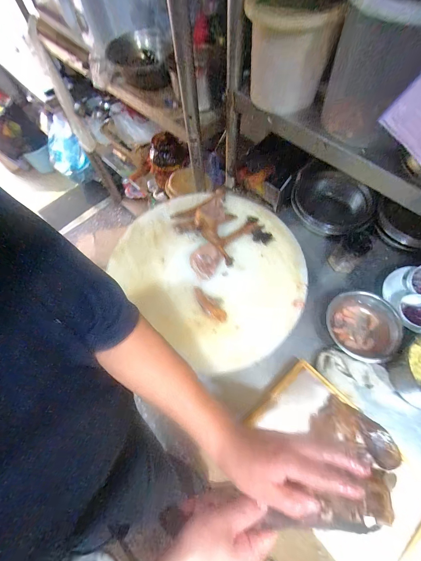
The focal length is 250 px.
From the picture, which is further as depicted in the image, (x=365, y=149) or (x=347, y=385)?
(x=347, y=385)

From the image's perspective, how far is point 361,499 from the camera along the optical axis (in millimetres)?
290

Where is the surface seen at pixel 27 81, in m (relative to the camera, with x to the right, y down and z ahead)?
(-0.902, -0.981, 1.223)

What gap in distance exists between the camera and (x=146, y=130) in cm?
102.2

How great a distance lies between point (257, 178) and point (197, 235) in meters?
0.273

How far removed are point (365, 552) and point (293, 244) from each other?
0.586 metres

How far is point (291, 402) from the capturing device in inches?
21.09

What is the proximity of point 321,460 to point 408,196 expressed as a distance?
1.548 feet

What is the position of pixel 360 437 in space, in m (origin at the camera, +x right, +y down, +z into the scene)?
(0.293, 0.308, 0.478)

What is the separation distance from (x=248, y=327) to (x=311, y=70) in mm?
601

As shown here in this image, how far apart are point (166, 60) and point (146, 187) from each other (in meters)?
0.477

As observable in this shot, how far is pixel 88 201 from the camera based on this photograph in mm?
1800

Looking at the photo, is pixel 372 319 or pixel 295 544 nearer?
pixel 372 319

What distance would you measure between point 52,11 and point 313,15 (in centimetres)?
103.6

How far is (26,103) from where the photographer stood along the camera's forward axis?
1.827 m

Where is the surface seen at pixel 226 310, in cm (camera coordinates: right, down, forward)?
(3.4, 6.4, 52.1)

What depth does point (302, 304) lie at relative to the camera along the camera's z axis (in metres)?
0.516

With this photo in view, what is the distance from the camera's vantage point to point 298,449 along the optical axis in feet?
1.049

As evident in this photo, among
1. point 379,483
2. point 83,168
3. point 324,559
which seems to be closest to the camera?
point 379,483

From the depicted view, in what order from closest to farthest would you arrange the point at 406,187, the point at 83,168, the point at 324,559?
the point at 406,187, the point at 324,559, the point at 83,168

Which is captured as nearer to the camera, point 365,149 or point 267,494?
point 267,494

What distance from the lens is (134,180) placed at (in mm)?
1168

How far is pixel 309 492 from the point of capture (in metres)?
0.300
